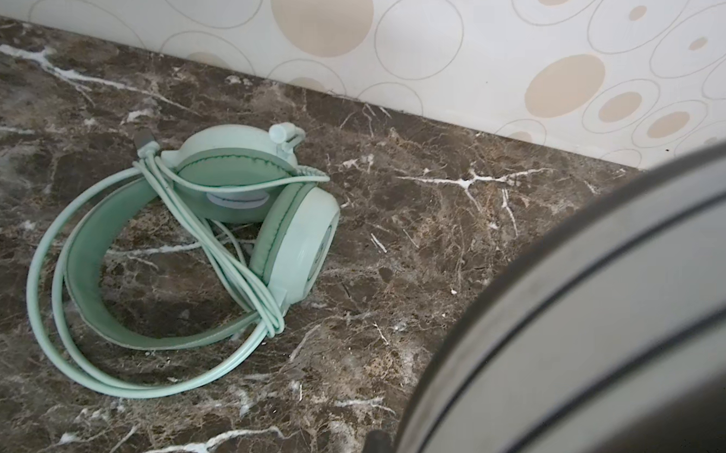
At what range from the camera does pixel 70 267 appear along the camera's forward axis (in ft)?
0.925

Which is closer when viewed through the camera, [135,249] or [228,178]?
[228,178]

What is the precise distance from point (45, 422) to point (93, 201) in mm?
155

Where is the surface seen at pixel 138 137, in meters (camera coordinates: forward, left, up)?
(0.376, 0.211, 0.078)

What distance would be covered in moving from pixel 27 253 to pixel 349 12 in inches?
13.99

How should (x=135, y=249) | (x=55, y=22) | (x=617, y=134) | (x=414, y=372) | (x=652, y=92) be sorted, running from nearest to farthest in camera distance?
(x=135, y=249) → (x=414, y=372) → (x=55, y=22) → (x=652, y=92) → (x=617, y=134)

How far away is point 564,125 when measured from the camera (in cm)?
55.1

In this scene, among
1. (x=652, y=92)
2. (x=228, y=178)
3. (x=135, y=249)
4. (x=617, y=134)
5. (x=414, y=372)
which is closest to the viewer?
(x=228, y=178)

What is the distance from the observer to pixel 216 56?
1.453 feet

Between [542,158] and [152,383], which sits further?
[542,158]

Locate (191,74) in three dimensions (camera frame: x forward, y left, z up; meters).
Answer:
(0.433, 0.186, 0.156)

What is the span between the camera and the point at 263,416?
0.315 metres

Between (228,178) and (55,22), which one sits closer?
(228,178)

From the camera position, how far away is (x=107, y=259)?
333mm

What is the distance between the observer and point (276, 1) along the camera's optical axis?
1.287 feet

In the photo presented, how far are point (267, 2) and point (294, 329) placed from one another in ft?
1.015

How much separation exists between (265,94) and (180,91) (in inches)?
3.42

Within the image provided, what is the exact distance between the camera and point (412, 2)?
1.285 ft

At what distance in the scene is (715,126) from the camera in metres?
0.552

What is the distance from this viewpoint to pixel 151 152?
1.057 ft

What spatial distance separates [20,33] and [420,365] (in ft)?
1.627

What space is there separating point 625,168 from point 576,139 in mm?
141

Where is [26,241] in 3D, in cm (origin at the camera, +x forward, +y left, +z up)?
(32.3, 26.9, -1.3)
